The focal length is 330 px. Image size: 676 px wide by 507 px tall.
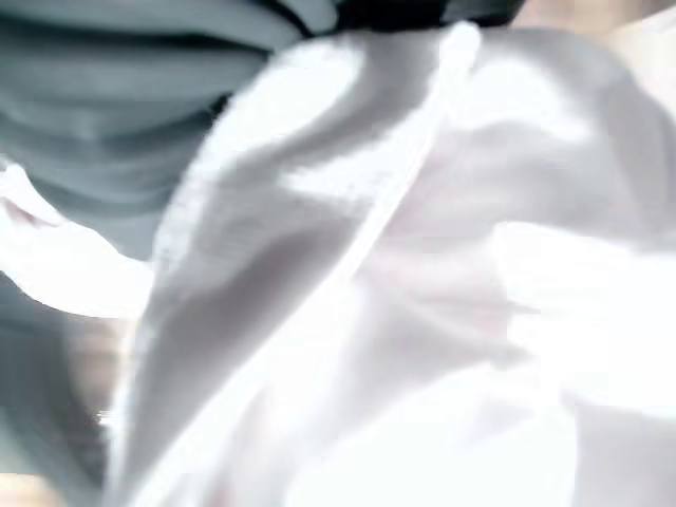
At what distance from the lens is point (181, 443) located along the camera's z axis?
0.273 ft

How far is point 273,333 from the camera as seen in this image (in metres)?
0.082

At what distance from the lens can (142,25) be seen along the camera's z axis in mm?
81

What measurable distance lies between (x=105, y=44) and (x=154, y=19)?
0.045 ft

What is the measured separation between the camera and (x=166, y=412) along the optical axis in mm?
84

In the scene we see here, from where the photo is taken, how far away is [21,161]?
0.091 meters

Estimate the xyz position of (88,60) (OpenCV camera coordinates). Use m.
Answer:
(-0.056, -0.050, 0.080)

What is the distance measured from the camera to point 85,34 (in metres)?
0.077

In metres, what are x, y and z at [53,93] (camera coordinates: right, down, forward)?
(-0.069, -0.045, 0.085)

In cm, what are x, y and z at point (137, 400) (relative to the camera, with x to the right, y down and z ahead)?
(-4.8, 3.4, 8.7)

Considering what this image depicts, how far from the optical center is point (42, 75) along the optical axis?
0.079 metres

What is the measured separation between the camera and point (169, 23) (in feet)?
0.276

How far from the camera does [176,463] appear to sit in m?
0.091
